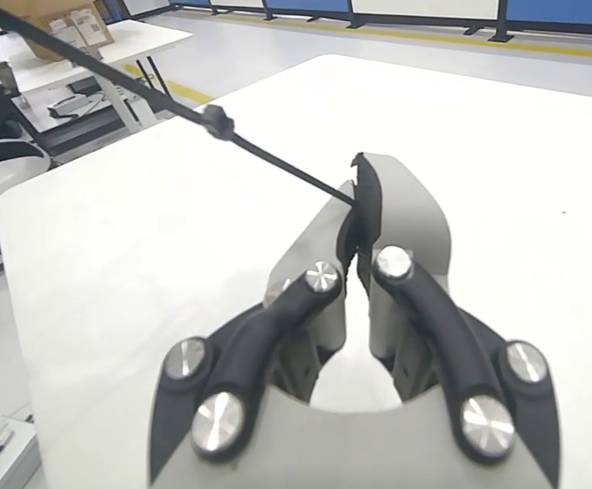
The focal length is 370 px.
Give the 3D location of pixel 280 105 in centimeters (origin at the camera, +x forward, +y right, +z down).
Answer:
(50.9, -1.7, -20.9)

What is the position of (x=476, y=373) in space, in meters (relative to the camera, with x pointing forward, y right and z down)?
(0.068, 0.036, 0.025)

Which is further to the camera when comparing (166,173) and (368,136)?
(166,173)

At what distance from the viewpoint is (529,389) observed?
6.7 centimetres

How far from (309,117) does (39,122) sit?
2398 millimetres

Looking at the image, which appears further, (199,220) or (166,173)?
(166,173)

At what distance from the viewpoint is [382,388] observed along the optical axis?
21.7cm

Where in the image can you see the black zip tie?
(275,157)

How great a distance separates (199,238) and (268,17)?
3596 millimetres

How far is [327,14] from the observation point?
2788mm

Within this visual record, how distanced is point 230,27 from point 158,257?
140.70 inches

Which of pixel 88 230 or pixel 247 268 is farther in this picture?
pixel 88 230

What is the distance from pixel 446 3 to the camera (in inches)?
78.80

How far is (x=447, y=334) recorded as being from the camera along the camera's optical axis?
0.07 m

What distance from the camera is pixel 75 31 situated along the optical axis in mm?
1346

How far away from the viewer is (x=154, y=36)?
1.38 m

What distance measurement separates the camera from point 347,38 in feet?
7.75

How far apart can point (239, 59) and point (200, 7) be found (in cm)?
215.1
